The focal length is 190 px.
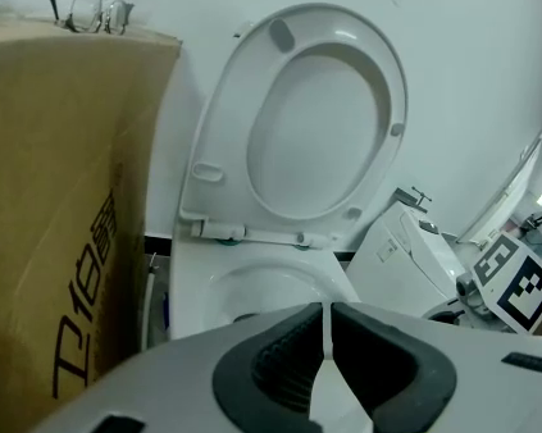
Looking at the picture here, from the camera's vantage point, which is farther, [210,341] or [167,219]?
[167,219]

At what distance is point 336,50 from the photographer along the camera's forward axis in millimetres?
208

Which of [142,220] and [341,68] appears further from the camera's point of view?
[142,220]

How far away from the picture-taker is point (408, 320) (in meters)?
0.07

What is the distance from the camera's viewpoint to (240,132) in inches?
9.65

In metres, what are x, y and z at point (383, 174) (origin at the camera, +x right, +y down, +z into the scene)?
(0.233, -0.089, 0.354)

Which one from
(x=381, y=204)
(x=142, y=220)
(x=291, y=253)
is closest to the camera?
(x=291, y=253)

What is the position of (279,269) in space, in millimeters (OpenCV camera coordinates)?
(17, 118, 426)

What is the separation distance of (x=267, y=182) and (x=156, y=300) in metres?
0.56

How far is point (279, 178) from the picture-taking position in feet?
1.05

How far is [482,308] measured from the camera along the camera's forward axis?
0.336 ft

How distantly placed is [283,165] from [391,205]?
818 millimetres

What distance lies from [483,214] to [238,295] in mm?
3198

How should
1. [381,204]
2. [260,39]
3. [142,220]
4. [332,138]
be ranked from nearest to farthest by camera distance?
[260,39] → [332,138] → [142,220] → [381,204]

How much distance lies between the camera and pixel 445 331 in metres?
0.05

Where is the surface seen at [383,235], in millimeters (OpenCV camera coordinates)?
(510, 91, 783)

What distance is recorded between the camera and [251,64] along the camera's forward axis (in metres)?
0.20

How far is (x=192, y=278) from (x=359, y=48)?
16.43 inches

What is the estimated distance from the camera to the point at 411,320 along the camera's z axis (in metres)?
0.07

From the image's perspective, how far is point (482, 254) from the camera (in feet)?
0.42

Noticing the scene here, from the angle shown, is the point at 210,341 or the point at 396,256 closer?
the point at 210,341

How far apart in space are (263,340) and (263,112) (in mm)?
259

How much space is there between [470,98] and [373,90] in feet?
2.78
